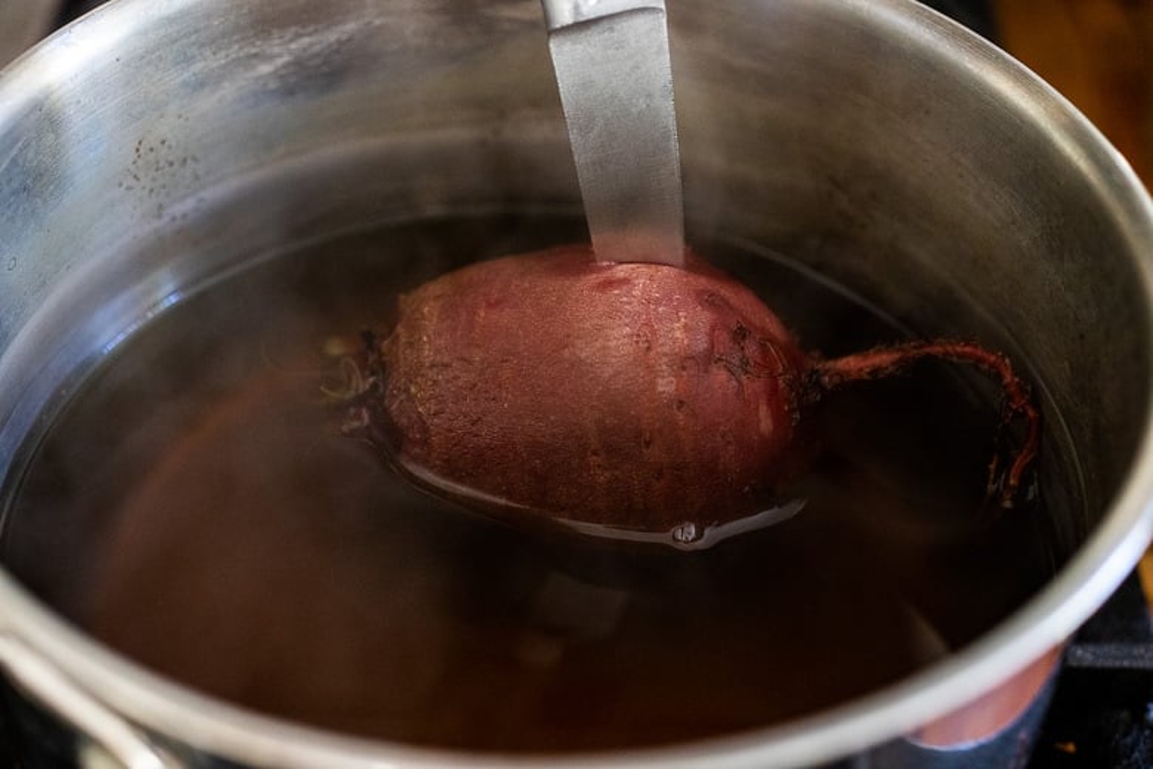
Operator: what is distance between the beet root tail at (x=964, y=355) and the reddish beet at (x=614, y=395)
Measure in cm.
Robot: About 7.3 cm.
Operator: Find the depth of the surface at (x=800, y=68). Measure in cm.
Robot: Estimated at 39.5 cm.
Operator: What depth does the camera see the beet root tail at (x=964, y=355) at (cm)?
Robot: That's 36.8 cm.
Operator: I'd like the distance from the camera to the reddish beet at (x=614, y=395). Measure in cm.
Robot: I'd estimate 35.9 cm.
